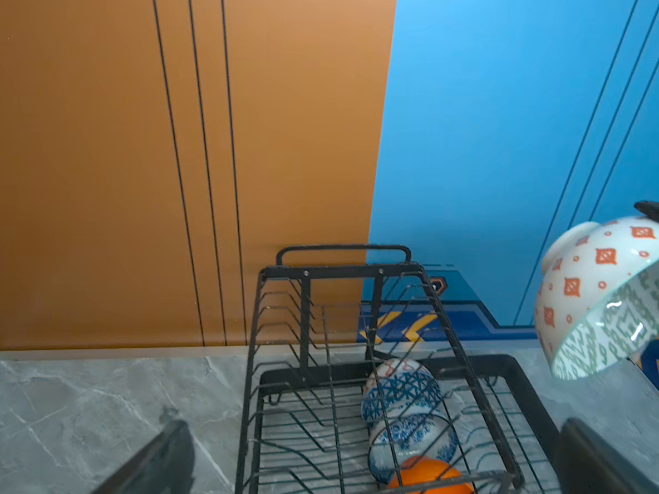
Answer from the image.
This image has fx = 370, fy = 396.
the spot at pixel (309, 113) camera distance (m) = 0.51
depth at the spot at pixel (205, 169) (m) = 0.55
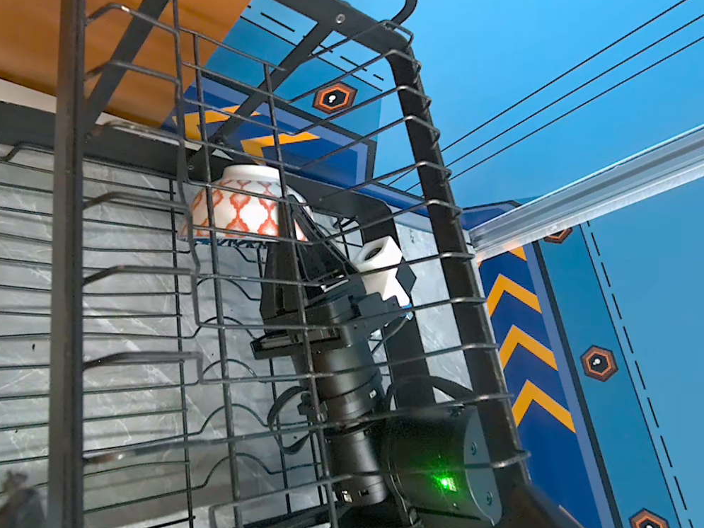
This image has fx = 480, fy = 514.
the spot at pixel (659, 170) camera distance (m) = 0.70
depth at the spot at pixel (330, 117) (m) = 0.51
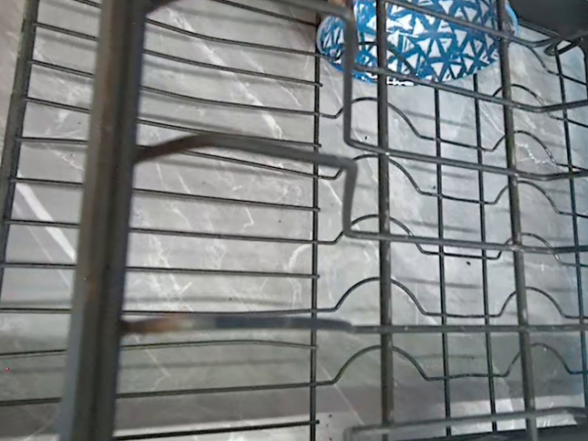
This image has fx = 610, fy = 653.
the spot at pixel (50, 153) camera distance (m) = 0.33
depth at the spot at pixel (308, 138) (m) = 0.38
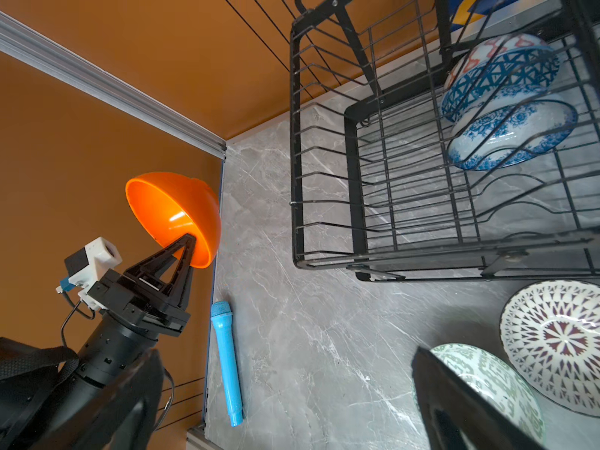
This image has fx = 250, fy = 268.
the spot at pixel (60, 126) camera distance (m) = 0.47
depth at the spot at pixel (195, 69) (m) = 0.52
